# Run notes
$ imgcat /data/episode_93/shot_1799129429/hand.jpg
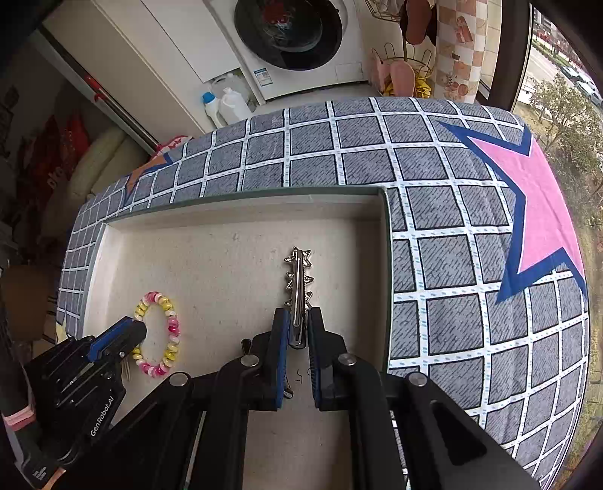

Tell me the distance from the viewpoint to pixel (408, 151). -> 6.0 inches
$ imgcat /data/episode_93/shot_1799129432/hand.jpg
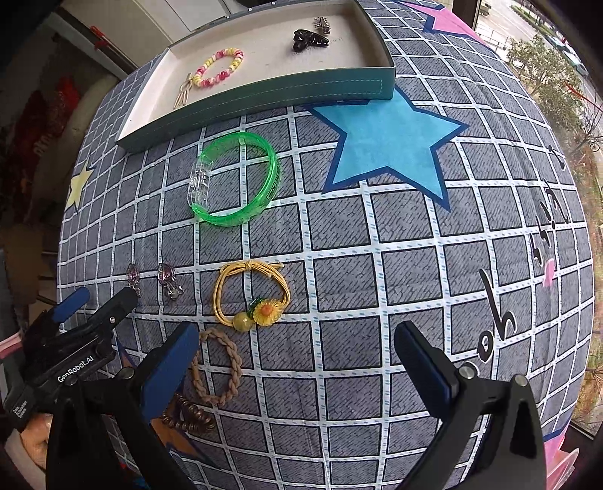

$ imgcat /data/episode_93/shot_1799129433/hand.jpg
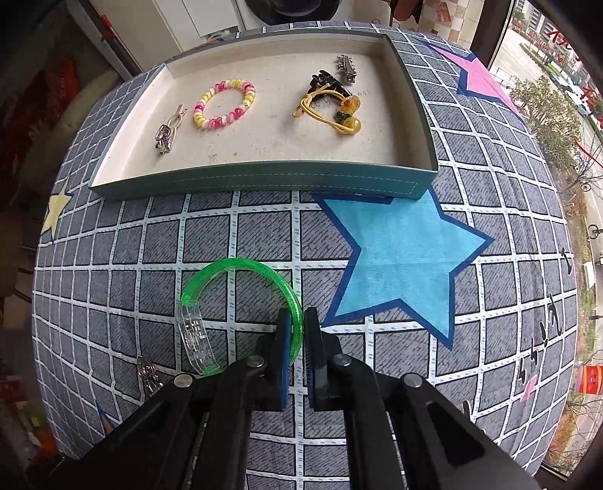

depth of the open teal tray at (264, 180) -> 5.6 inches
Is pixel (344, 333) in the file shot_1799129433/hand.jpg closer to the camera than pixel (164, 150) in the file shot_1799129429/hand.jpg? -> yep
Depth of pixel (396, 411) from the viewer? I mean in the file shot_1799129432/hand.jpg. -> 4.7 inches
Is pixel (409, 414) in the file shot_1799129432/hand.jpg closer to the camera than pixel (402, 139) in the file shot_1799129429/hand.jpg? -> yep
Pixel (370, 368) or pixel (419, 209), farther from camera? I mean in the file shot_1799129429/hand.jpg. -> pixel (419, 209)
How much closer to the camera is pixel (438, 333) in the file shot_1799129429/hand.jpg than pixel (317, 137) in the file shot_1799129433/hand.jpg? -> 1.8 inches
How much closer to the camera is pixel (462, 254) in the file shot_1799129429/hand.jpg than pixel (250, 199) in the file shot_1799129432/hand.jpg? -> 1.7 inches
